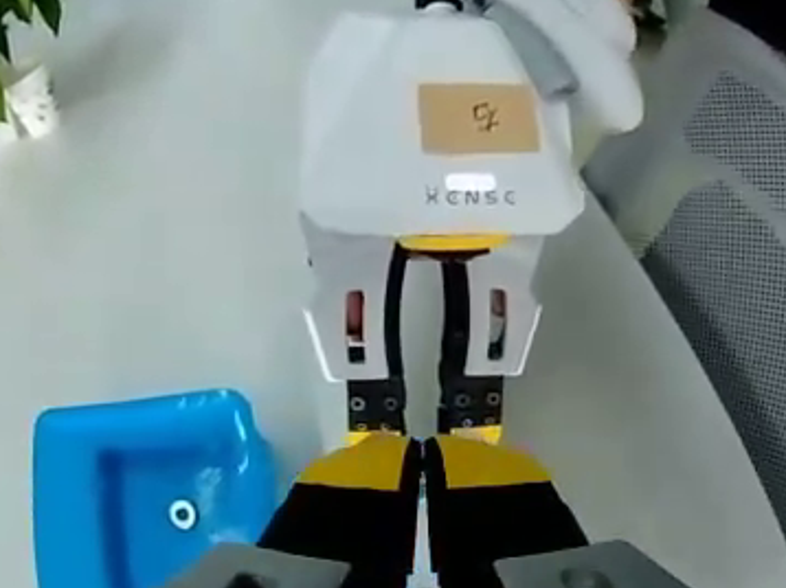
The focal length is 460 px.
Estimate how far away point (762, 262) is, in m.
0.23
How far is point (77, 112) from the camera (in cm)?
42.5
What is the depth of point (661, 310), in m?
0.26
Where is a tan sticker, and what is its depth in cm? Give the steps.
Location: (477, 119)
Edges: (420, 120), (537, 115)
Size in pixels = √((537 − 420)² + (120 − 115)²) = 117 px
Real size ≈ 2.5 cm
Distance from the camera = focal length × real size / size in pixels = 460 × 2.5 / 117 = 9.8 cm
